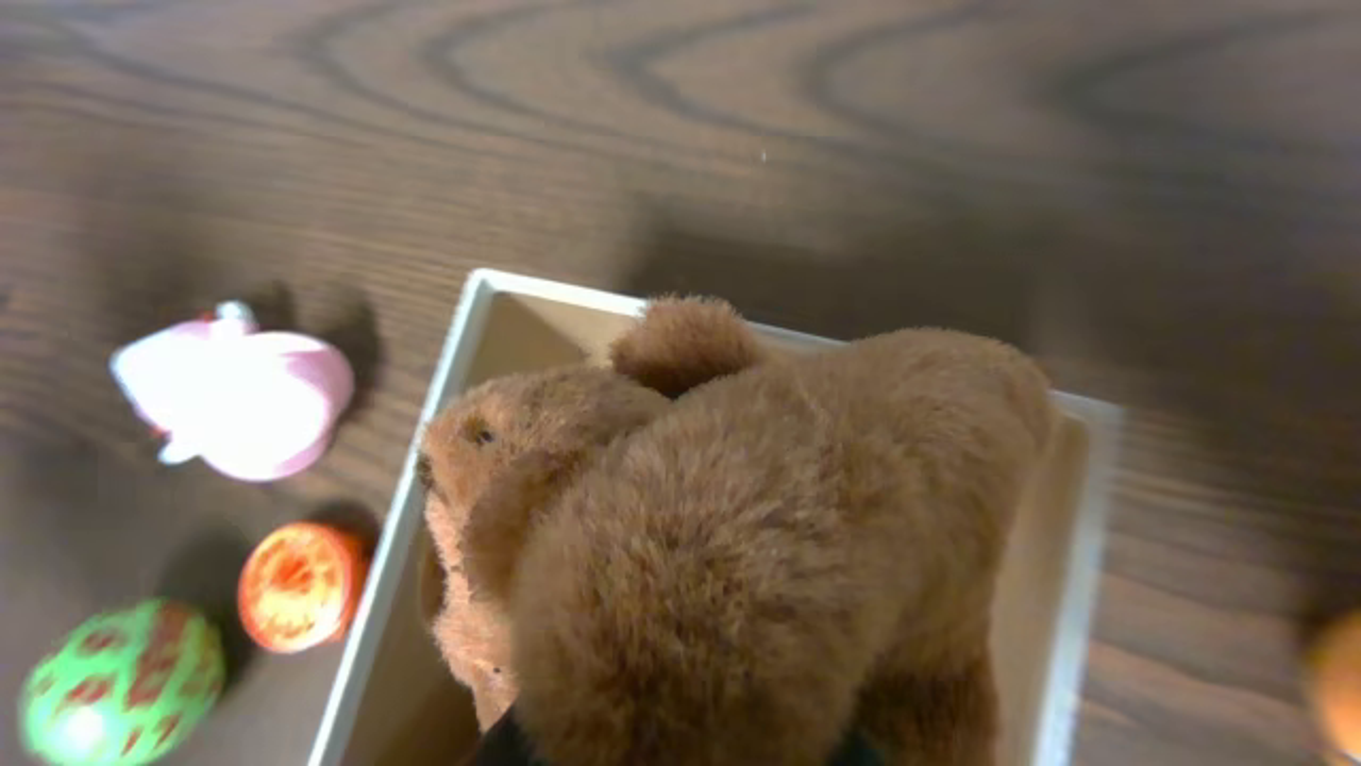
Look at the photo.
(1) If the photo were cut along a vertical line running between the green ball and the brown plush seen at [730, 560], which piece would hold the green ball, the right or left one?
Solution: left
(2) Would a robot be mistaken if it reported that the brown plush appears left of the pink toy in the camera image?
Solution: yes
(3) Making a collage where they overlap and the real depth order is kept, which of the brown plush or the green ball goes in front?
Solution: the brown plush
